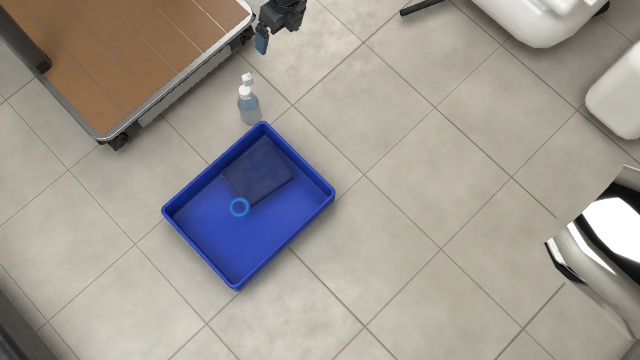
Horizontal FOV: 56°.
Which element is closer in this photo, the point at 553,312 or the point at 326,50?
the point at 553,312

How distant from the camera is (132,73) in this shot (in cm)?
167.6

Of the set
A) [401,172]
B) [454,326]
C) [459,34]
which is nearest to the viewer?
[454,326]

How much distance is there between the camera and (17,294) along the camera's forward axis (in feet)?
5.386

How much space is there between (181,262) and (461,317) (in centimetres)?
77.6

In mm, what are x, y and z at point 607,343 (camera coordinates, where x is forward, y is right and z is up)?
(1622, 767, -436)

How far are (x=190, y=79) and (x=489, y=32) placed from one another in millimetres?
921

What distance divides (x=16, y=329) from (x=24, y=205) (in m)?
0.381

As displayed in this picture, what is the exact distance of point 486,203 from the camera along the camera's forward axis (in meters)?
1.727

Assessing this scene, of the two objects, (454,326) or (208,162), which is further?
(208,162)

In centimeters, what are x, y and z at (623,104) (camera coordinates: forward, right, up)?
(163.9, 81.9, 20.4)

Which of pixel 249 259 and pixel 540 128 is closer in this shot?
pixel 249 259

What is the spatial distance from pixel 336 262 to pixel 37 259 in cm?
82.1

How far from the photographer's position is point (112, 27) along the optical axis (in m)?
1.714

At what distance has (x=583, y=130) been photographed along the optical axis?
1792 mm

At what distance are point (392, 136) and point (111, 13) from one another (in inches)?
34.54

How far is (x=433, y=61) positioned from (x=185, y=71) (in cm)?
74.0

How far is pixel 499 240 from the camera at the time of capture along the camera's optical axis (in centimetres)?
169.7

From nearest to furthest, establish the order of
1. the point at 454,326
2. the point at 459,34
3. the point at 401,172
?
the point at 454,326 → the point at 401,172 → the point at 459,34

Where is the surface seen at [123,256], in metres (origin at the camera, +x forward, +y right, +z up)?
(1.674, -0.541, -0.211)

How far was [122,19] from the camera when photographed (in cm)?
172.1

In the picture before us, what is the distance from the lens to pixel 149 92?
5.444 feet

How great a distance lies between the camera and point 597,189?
0.313 meters
